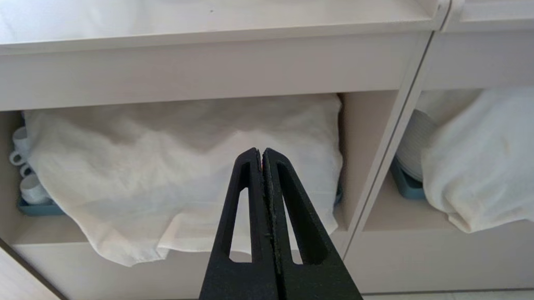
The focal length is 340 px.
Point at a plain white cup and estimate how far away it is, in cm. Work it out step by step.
Pixel: (34, 192)
Opposite edges: (24, 178), (40, 204)
Size in the image = sqrt((40 - 24)^2 + (204 - 178)^2) = 31 px
Real size ≈ 7.3 cm
Distance from the camera = focal length * real size / size in the image = 340 * 7.3 / 31 = 80.1 cm
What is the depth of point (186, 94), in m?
0.483
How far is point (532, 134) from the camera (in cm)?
67.5
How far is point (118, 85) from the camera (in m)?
0.466
